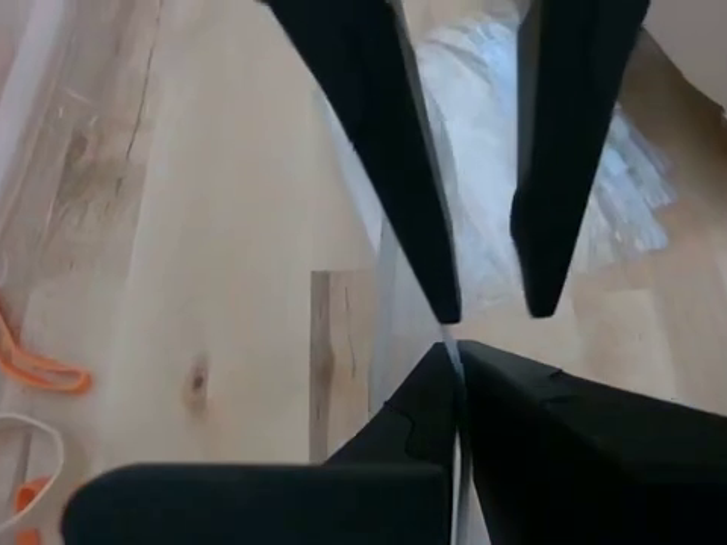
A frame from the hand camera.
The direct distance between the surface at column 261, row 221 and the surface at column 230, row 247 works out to 0.021 m.
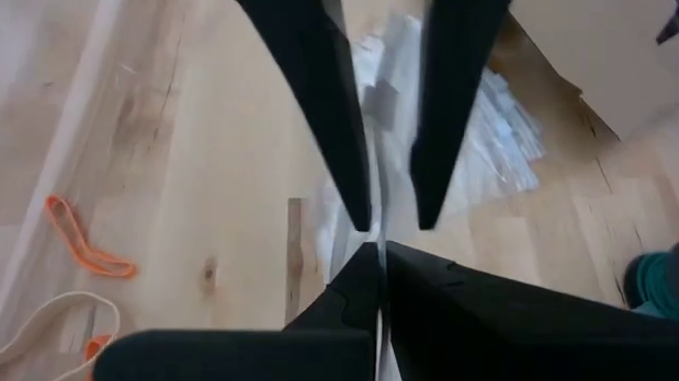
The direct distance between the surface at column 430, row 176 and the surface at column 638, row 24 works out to 0.351 m.
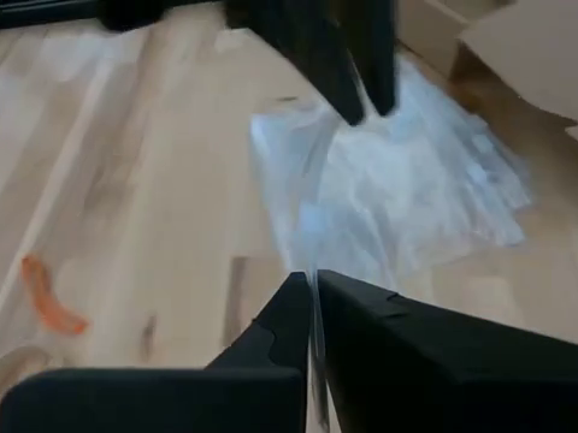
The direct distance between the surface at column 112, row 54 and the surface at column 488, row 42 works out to 0.369 m.
